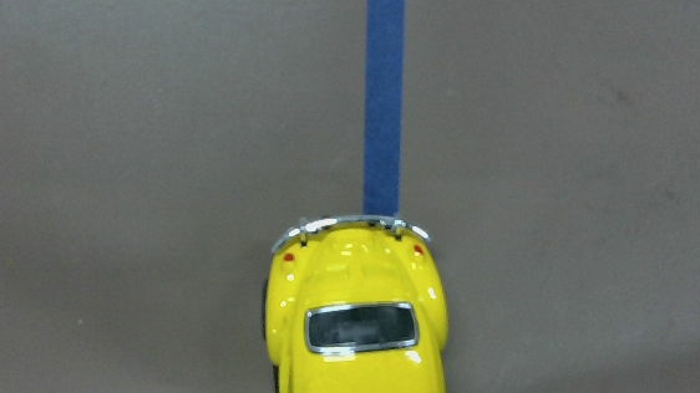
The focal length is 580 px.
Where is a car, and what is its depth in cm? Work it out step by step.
Position in the image: (356, 326)
Edge pixels: (275, 375), (442, 370)
Span in the image = sqrt((442 - 275)^2 + (375 - 370)^2) = 167 px
True span: about 4.0 cm
Distance from the camera = focal length * true span / span in the image = 580 * 4.0 / 167 = 13.9 cm
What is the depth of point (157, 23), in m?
0.152
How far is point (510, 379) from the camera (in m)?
0.172
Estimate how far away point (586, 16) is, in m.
0.158
